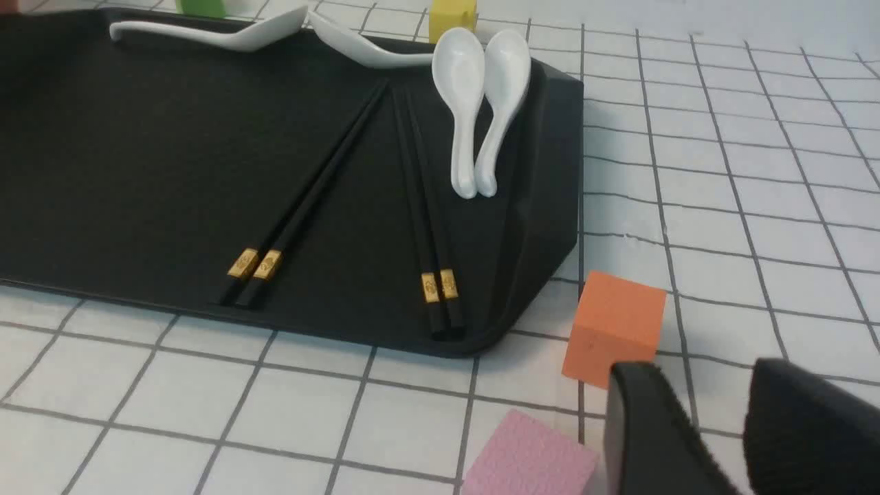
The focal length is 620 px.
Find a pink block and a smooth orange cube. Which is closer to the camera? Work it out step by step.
Pink block: pixel (530, 457), depth ≈ 22.2 cm
Smooth orange cube: pixel (614, 326), depth ≈ 26.4 cm
Depths: 22.2 < 26.4
Answer: pink block
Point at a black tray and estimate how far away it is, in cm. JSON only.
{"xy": [137, 172], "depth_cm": 37.2}
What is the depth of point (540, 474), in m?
0.217
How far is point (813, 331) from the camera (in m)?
0.315
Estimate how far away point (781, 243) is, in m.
0.363
